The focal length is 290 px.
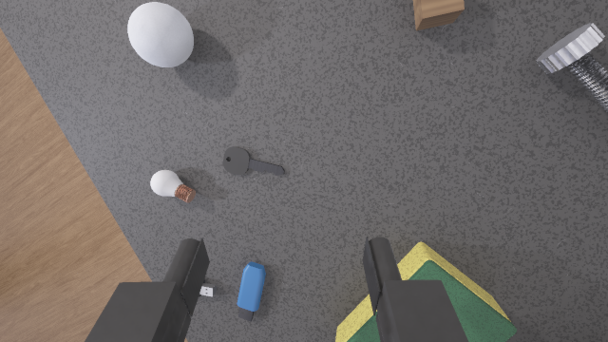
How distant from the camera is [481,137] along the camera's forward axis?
198 mm

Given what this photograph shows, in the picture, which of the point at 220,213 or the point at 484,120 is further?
the point at 220,213

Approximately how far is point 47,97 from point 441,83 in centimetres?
33.2

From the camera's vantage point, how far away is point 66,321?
1.424m

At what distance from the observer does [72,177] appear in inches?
50.61

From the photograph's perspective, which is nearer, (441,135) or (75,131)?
(441,135)

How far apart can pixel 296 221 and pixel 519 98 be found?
0.176 meters

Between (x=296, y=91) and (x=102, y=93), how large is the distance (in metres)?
0.173

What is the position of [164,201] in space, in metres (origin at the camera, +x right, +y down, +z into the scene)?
(-0.122, 0.027, 0.256)

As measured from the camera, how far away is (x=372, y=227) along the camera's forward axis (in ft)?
0.729

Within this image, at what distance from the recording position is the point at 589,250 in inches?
7.68

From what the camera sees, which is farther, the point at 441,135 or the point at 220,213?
the point at 220,213

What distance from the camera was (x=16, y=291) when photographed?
146.1 centimetres

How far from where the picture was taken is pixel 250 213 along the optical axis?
241 millimetres

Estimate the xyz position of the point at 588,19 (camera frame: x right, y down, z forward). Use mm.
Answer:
(172, -92, 177)

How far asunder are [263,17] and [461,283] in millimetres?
227

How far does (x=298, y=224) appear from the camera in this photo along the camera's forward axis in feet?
0.768
